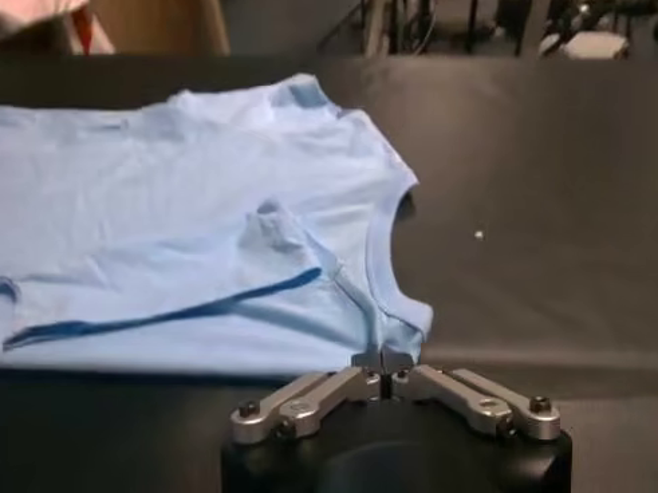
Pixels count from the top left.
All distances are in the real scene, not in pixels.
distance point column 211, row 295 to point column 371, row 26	2476 millimeters
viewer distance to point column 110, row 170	394 millimeters
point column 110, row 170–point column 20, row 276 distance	129 millimeters
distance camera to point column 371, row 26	2402 millimeters
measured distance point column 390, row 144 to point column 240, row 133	142 millimeters
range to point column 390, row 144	411 millimeters
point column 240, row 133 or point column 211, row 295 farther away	Point column 240, row 133
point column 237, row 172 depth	376 millimeters
